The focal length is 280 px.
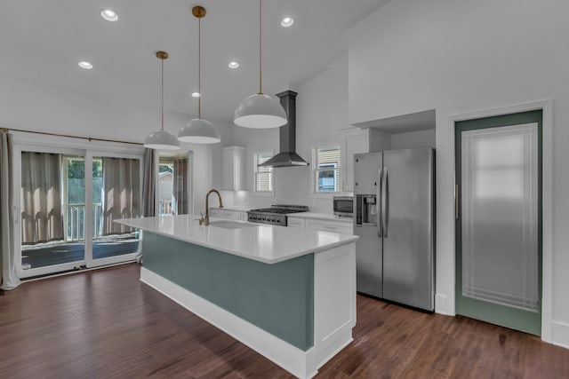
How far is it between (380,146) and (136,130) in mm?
4307

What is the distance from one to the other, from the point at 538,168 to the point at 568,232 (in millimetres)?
596

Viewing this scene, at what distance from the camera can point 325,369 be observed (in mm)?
2139

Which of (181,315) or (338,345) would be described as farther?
(181,315)

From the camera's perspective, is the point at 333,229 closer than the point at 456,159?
No

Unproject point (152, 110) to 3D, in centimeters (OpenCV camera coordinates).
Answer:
(-254, -152, 545)

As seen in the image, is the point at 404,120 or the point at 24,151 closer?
the point at 404,120

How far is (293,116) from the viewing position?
546 centimetres

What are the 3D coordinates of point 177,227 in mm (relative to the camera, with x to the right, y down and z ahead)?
(-1153, 411, 3051)

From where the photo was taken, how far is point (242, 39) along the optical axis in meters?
3.70

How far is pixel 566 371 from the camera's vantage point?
82.6 inches

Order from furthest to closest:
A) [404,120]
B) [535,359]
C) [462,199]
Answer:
[404,120] → [462,199] → [535,359]

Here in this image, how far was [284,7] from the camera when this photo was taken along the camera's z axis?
3213 mm

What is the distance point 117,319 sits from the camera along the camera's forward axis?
2965 millimetres

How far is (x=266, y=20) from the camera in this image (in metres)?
3.38

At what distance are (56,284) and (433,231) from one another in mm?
5102

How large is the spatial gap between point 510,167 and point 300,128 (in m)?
3.43

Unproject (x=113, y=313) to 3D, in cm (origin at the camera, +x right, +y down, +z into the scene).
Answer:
(-188, 137, 312)

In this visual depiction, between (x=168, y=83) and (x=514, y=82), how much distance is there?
15.0ft

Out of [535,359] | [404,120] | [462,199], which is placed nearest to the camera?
[535,359]

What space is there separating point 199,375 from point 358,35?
13.7ft

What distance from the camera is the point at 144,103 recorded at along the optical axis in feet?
17.2

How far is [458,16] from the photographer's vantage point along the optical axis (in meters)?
2.98
